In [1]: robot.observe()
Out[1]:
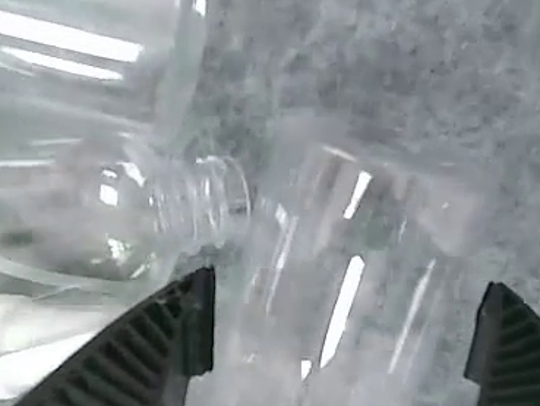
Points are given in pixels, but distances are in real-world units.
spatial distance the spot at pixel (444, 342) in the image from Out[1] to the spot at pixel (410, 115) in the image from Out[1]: 54 mm
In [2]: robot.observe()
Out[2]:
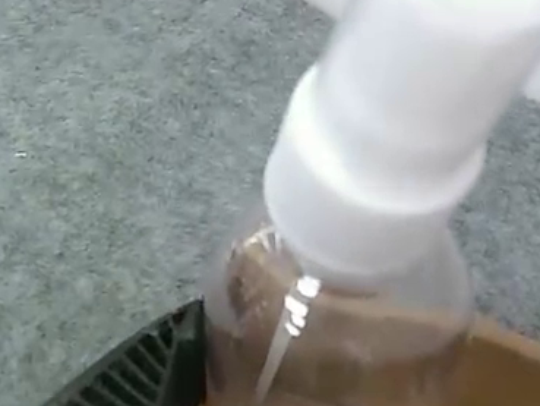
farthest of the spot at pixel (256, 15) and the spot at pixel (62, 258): The spot at pixel (256, 15)
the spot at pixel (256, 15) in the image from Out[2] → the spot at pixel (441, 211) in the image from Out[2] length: 249 mm
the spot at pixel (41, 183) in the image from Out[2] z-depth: 235 mm
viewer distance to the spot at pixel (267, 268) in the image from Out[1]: 152 mm
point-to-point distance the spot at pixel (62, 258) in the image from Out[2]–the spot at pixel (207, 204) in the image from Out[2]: 51 mm
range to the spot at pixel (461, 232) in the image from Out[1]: 148 mm
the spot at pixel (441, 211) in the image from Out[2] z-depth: 77 mm
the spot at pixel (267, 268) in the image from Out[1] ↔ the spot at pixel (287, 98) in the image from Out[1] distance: 39 mm
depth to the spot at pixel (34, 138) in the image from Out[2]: 251 mm
